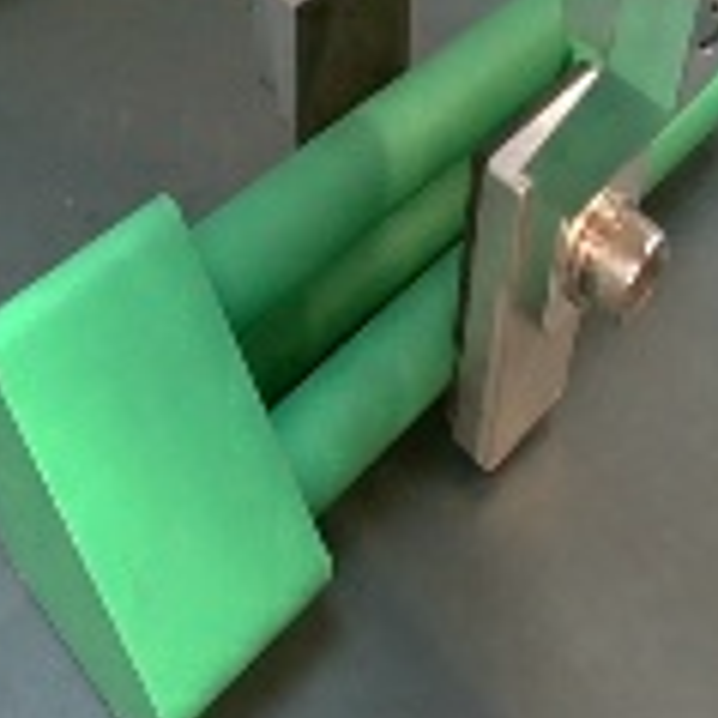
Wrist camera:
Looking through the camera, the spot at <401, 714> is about 0.12 metres away.
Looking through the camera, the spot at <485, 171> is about 0.12 metres away.
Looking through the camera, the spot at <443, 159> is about 0.15 metres away.
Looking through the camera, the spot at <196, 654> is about 0.11 metres away.
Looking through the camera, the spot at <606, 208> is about 0.12 metres away.
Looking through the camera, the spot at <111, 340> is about 0.11 metres away.
